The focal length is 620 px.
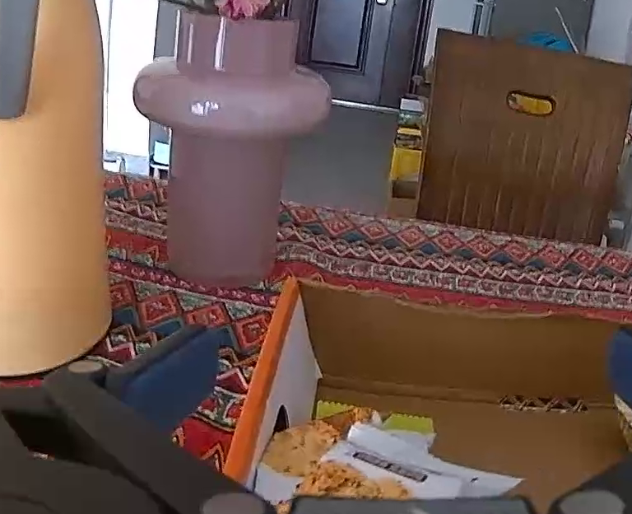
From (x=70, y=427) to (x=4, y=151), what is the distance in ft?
0.78

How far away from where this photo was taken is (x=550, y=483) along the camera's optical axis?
29.4 centimetres

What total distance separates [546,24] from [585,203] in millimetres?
1944

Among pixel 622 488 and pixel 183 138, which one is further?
pixel 183 138

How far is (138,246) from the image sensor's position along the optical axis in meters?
0.50

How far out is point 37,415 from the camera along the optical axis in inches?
3.38

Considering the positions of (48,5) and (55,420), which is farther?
(48,5)

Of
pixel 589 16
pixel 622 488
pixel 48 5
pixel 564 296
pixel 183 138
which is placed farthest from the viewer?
pixel 589 16

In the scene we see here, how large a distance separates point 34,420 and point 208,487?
0.117ft

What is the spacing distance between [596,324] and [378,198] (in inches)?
100.57

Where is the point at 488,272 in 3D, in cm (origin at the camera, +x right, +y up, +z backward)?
(15.2, -1.5, -53.1)

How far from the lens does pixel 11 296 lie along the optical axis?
0.31 m

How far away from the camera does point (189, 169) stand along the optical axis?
42.9 centimetres

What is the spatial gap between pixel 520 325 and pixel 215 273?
226 mm

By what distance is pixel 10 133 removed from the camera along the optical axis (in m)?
0.27

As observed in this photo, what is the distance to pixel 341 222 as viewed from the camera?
604 millimetres

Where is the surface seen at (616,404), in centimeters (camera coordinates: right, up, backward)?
(18.1, -9.6, -34.1)

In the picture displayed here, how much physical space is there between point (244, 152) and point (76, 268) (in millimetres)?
146

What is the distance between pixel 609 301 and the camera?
0.50 metres

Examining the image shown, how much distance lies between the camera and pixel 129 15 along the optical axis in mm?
2469

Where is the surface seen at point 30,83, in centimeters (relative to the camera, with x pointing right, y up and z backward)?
(-14.0, 7.7, -26.6)

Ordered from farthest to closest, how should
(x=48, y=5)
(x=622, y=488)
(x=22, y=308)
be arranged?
(x=22, y=308)
(x=48, y=5)
(x=622, y=488)

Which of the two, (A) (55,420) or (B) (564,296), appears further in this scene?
(B) (564,296)
